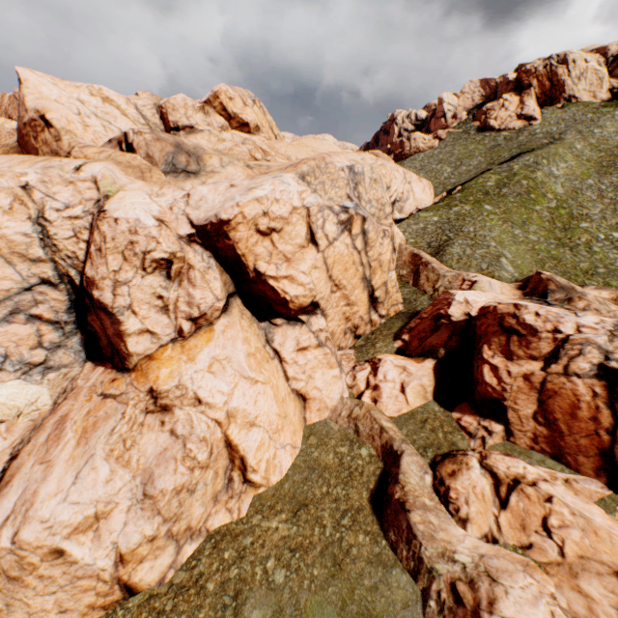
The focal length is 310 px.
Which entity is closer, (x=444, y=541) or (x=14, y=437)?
(x=444, y=541)

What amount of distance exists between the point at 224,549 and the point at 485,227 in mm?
41776

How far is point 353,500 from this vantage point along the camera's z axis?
1630cm

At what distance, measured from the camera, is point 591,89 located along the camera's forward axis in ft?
225

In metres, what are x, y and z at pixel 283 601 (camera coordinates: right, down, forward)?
(-1.07, 12.19, 12.89)

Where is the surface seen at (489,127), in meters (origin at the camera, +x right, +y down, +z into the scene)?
(42.51, -42.74, 72.94)

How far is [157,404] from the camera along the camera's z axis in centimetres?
1719

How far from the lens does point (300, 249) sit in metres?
22.4

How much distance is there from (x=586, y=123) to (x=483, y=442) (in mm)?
77731

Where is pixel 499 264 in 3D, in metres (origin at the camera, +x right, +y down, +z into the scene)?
(20.98, -4.94, 34.00)

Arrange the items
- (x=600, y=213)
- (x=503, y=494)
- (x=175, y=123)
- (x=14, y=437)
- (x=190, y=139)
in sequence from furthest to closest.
(x=600, y=213)
(x=175, y=123)
(x=190, y=139)
(x=14, y=437)
(x=503, y=494)

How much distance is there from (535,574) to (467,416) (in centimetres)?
824

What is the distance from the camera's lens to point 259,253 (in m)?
21.0

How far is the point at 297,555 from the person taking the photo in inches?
564

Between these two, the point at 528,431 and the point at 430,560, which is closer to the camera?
the point at 430,560

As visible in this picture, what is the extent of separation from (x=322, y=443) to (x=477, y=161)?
70108 millimetres

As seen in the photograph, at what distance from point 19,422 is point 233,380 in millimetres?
13082

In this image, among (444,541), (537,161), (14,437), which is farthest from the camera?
(537,161)

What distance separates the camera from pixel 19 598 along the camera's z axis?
12984 mm

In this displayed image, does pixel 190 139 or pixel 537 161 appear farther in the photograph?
pixel 537 161

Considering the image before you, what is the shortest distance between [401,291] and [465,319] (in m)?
10.2

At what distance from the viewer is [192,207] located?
2352 centimetres

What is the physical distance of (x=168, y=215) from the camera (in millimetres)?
21375
